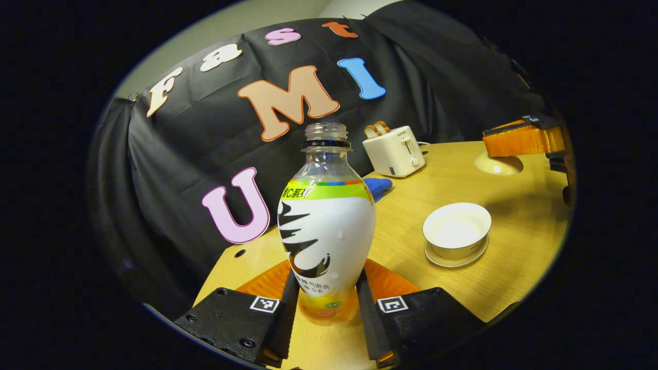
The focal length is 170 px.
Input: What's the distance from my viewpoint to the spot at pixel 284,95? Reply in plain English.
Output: The depth of the spot at pixel 284,95 is 547 mm.
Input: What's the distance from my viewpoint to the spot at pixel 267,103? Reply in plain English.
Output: The depth of the spot at pixel 267,103 is 535 mm.
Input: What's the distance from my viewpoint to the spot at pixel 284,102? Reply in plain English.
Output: The depth of the spot at pixel 284,102 is 552 mm.
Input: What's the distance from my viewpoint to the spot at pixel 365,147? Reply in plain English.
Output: The depth of the spot at pixel 365,147 is 591 mm.
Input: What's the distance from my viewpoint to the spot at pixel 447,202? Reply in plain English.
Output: The depth of the spot at pixel 447,202 is 277 mm.
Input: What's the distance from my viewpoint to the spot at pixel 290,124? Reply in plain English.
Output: The depth of the spot at pixel 290,124 is 579 mm.
